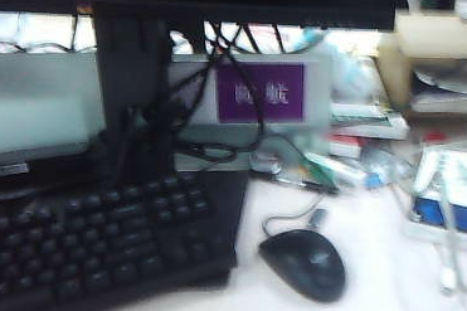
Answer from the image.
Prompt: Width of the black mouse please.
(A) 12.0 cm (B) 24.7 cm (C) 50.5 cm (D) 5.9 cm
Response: D

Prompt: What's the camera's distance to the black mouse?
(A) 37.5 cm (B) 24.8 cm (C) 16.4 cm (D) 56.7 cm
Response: D

